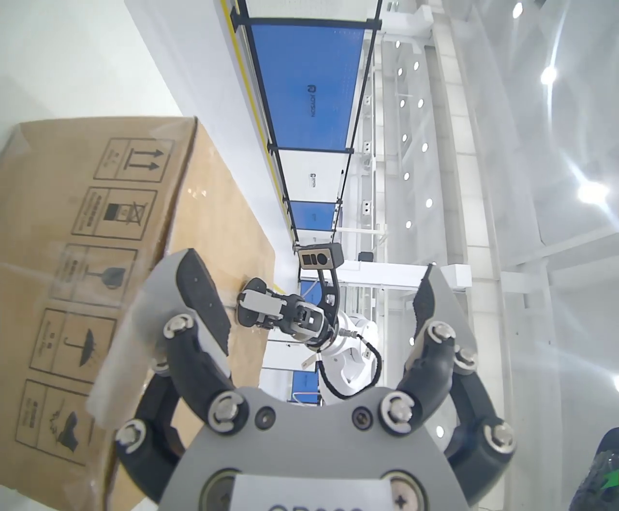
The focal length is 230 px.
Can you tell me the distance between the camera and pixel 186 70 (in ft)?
4.24

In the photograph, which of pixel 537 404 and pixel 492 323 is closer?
pixel 537 404

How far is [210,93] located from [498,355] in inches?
239.18

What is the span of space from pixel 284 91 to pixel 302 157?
1012 mm

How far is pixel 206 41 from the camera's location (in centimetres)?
143.5

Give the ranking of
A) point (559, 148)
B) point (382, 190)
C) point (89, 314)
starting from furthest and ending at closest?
point (382, 190), point (559, 148), point (89, 314)

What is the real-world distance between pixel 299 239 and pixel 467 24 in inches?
254.95

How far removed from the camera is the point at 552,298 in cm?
347.6

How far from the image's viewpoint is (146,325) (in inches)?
3.11

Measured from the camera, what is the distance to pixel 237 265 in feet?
0.83

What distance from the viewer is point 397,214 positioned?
6.61 meters

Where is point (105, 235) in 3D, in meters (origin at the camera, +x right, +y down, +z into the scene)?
(-0.120, -0.012, 0.127)

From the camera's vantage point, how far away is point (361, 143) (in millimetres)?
6250

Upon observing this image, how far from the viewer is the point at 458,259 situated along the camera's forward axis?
16.828 ft

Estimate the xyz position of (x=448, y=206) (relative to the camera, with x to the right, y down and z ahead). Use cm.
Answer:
(313.0, -114.6, 533.3)

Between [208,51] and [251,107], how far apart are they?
86.3 centimetres

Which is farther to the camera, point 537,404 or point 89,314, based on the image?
point 537,404

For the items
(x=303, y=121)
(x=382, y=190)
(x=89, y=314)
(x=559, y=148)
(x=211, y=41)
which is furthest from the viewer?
(x=382, y=190)

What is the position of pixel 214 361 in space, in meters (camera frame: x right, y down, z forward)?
(-0.033, 0.036, 0.076)

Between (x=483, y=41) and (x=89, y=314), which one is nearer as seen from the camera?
(x=89, y=314)

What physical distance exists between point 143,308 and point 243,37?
2.69 metres

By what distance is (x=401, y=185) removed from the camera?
21.815 ft

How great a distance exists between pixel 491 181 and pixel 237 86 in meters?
5.14
